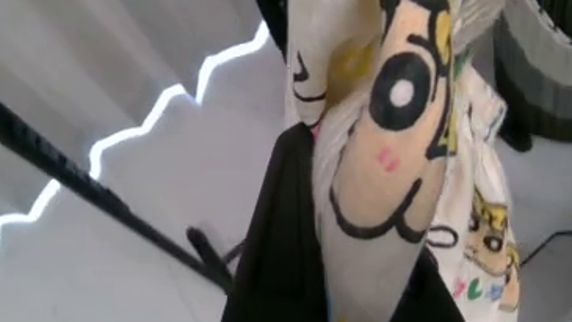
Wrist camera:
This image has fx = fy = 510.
camera distance: point (249, 102) less than point (43, 8)?
no

In terms of distance from the camera, does point (129, 123) exceed point (530, 121)?
yes

Point (524, 44) or point (199, 74), farther from camera? Use a full sentence.
Comparing how far point (524, 44) and point (199, 74) are from the camera, the farther is point (199, 74).

What's the distance from my viewpoint to point (101, 109)? (in meters) Use a full sentence.
From the viewpoint of this photo, point (101, 109) is 1.43 meters away.

